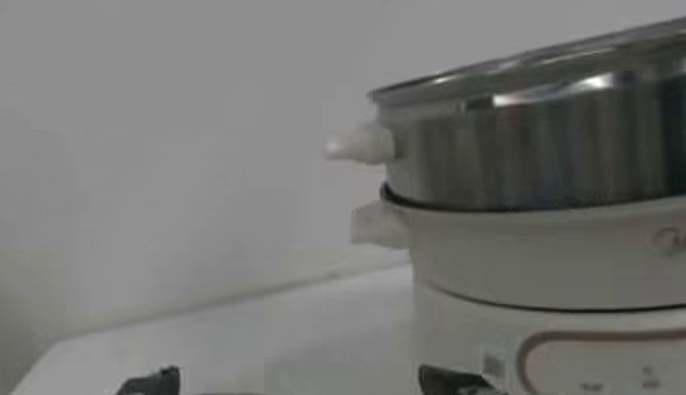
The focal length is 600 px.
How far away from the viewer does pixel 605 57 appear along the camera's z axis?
0.29 m

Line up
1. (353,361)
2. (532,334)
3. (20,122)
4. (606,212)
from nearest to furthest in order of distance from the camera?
1. (606,212)
2. (532,334)
3. (353,361)
4. (20,122)

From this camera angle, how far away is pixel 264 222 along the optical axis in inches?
28.61

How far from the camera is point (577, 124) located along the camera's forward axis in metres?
0.30

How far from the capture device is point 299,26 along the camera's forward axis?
69.2 centimetres

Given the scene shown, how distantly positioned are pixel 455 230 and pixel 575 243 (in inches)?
2.67

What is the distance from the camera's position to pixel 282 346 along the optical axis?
0.57m

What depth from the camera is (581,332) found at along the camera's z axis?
323 mm

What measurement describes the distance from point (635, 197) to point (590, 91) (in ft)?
0.18

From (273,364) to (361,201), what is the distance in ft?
0.86

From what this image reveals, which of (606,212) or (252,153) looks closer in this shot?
(606,212)

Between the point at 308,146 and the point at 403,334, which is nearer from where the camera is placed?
the point at 403,334

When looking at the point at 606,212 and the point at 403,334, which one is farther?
the point at 403,334

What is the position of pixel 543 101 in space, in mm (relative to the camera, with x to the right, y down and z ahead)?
(96, -46, 308)

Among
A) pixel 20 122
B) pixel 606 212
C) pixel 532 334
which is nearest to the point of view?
pixel 606 212

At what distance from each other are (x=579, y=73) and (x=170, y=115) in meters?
0.51

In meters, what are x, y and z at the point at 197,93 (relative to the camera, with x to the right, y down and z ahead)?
(-0.172, -0.121, 0.693)

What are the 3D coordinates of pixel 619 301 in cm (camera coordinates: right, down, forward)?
(13.7, 5.2, 31.4)

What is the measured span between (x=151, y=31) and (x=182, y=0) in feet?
0.16

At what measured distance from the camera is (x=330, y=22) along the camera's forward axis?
0.69 meters

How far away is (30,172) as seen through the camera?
0.69 metres

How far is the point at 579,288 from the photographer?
322 millimetres
